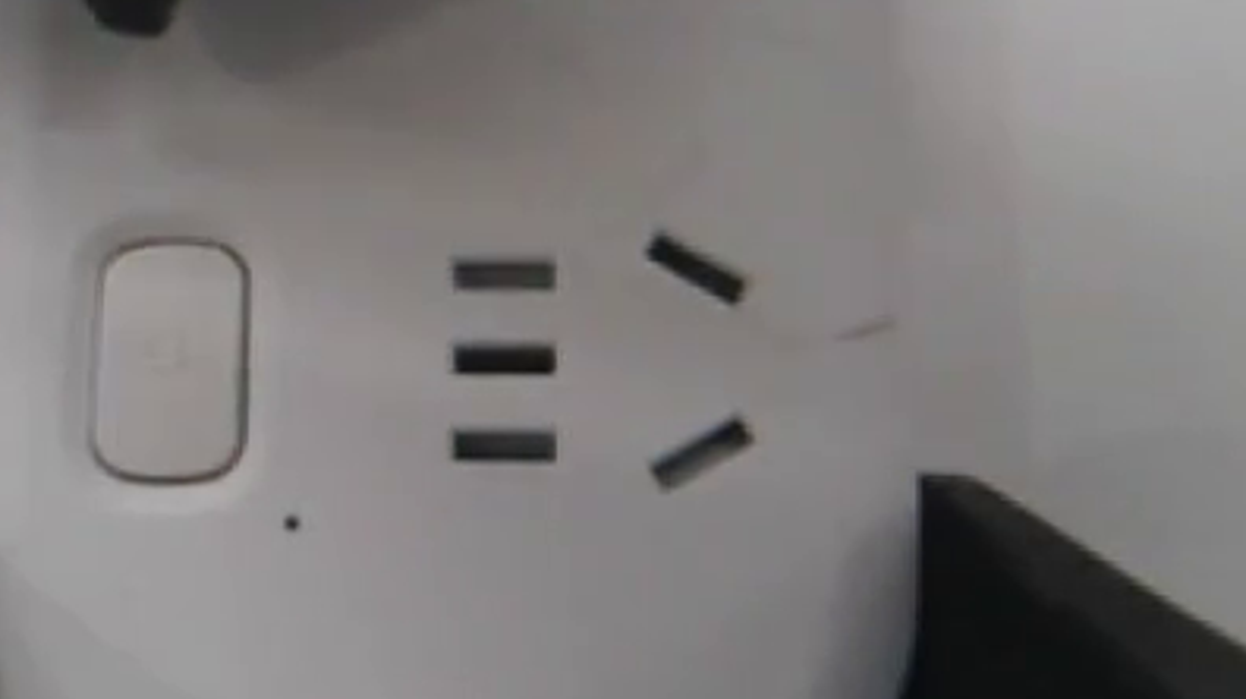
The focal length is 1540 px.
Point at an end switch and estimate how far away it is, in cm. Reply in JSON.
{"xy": [171, 360], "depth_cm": 11.2}
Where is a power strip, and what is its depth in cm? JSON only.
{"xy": [423, 653], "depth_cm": 10.7}
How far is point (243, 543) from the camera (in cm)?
10.9
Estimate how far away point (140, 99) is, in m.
0.12
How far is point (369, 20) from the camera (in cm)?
11.7
